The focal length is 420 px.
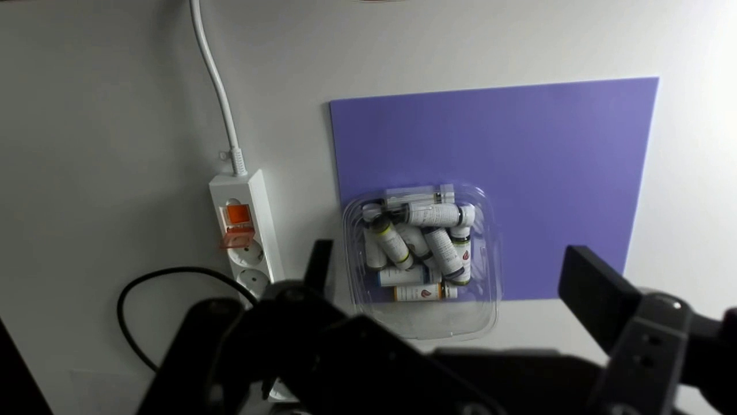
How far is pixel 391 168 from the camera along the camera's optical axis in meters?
0.465

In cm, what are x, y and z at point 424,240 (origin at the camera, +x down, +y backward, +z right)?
(3.4, -47.3, 6.0)

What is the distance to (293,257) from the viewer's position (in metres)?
0.522

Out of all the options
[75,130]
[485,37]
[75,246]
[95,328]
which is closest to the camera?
[485,37]

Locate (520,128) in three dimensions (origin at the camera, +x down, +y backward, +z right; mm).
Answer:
(-84, -439, 156)

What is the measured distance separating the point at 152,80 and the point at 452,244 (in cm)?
36.3

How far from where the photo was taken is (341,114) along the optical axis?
1.451 feet

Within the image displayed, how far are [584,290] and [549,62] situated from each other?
33.4cm

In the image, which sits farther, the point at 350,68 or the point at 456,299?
the point at 456,299

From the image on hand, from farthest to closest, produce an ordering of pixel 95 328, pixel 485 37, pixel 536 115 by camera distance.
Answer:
pixel 95 328 > pixel 536 115 > pixel 485 37

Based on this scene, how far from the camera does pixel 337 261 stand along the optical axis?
0.521 m

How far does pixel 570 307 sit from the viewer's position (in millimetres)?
154

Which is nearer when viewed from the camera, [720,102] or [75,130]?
[720,102]

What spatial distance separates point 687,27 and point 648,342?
0.433 meters

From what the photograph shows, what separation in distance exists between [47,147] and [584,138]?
0.585m

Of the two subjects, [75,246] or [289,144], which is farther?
[75,246]

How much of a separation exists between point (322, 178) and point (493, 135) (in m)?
0.191

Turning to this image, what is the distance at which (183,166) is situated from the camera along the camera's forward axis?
47.6cm

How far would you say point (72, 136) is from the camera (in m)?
0.466

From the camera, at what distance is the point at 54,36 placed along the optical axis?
1.389ft

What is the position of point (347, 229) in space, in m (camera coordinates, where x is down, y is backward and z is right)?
(0.024, -0.500, -0.028)

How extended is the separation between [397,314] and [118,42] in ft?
1.430

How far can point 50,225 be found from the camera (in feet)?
1.692
